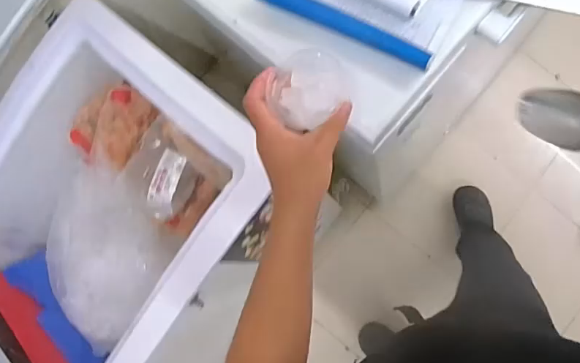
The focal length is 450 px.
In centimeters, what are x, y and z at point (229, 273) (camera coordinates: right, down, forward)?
(-10.5, 15.7, 75.2)

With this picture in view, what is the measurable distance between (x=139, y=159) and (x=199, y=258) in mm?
384

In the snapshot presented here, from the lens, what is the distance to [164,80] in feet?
2.73

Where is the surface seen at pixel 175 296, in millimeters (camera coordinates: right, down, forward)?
(-202, 196, 741)

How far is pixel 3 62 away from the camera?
2.866 ft

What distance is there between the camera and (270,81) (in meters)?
0.47

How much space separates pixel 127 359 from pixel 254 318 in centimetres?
44.4

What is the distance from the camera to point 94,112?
3.490 feet

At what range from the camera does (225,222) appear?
2.420 feet

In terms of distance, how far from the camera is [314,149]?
1.452ft

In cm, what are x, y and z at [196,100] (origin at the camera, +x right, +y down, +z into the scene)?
(-17.2, -14.4, 79.4)

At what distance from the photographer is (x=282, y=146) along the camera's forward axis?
44.3cm

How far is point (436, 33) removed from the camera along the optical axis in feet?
2.05

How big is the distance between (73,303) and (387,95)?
3.103ft

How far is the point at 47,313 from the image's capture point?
1.12m

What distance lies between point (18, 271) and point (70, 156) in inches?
15.43
